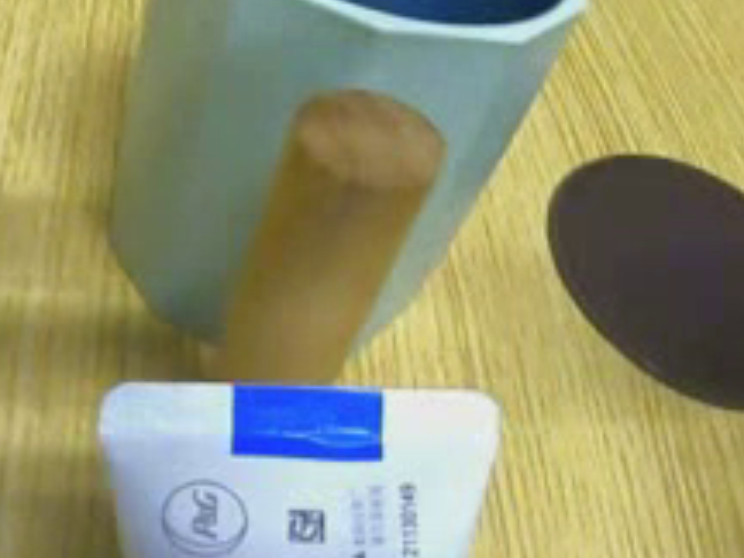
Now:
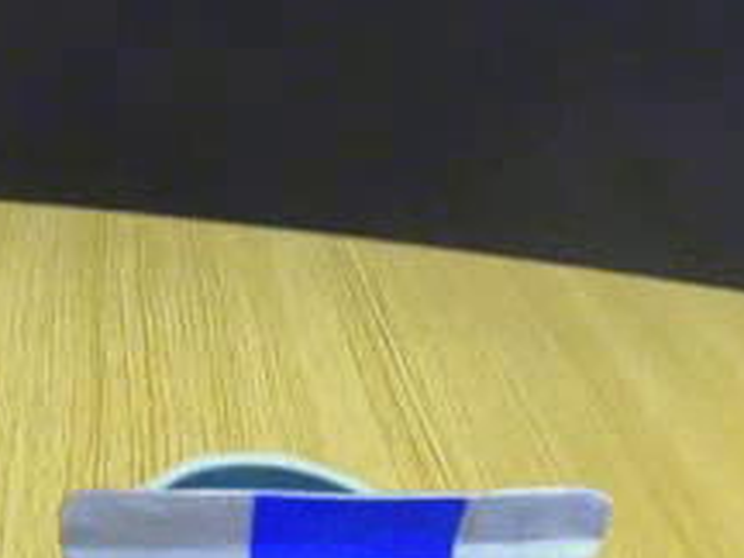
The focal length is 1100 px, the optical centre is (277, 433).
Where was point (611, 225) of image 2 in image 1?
out of view
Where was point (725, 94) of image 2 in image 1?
out of view
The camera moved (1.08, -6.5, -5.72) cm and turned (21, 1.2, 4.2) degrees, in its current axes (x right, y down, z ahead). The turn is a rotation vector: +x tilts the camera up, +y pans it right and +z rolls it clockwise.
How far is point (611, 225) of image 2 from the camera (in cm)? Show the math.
Match in image 1: out of view, so can't triangulate
Estimated depth ≈ 64.4 cm
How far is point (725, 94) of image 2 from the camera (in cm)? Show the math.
Match in image 1: out of view, so can't triangulate
Estimated depth ≈ 58.2 cm
